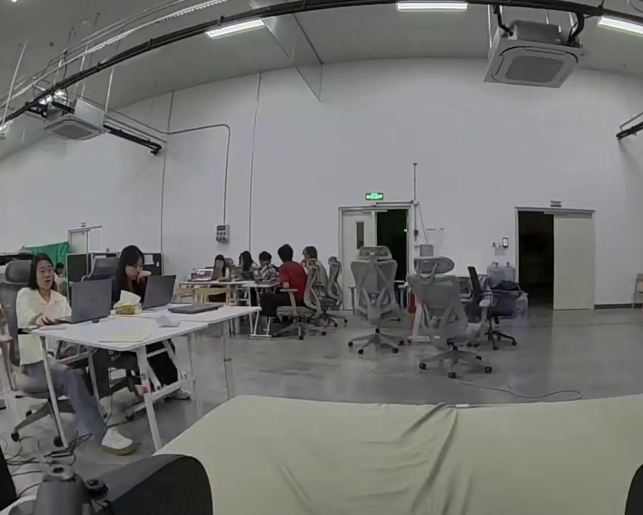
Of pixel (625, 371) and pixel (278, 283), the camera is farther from pixel (278, 283).
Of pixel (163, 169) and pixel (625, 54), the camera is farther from pixel (163, 169).
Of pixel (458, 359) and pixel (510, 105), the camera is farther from pixel (510, 105).
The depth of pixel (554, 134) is 595cm.
